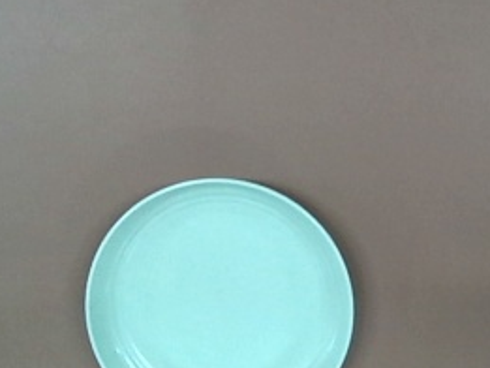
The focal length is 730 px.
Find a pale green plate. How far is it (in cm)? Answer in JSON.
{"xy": [218, 284], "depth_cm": 55.6}
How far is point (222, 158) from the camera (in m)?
0.548
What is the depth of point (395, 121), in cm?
53.9
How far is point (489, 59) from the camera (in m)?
0.531
